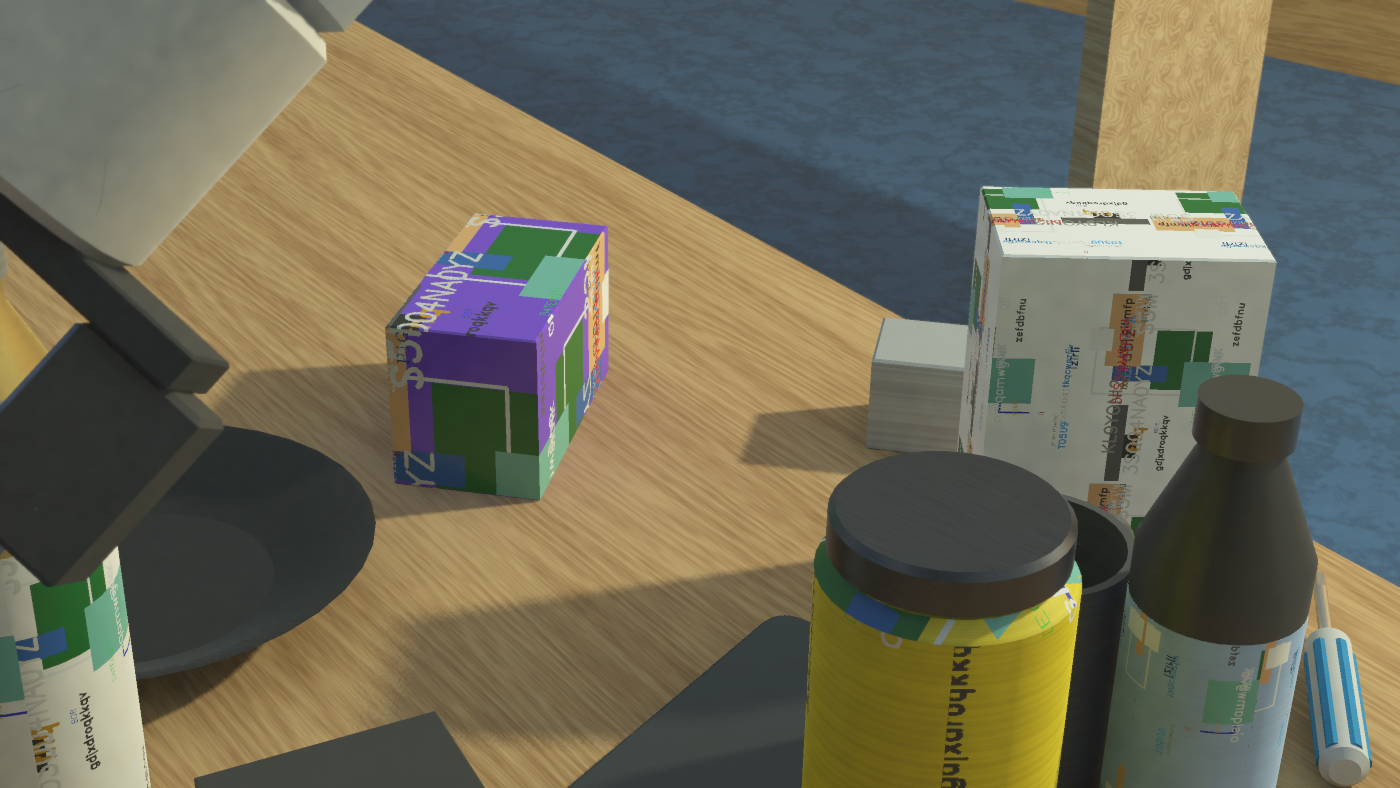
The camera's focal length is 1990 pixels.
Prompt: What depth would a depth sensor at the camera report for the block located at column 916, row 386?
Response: roughly 873 mm

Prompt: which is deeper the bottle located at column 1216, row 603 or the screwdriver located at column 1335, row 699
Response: the screwdriver

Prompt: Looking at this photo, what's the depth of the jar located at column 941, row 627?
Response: roughly 529 mm

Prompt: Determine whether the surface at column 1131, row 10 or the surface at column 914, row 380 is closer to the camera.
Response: the surface at column 914, row 380

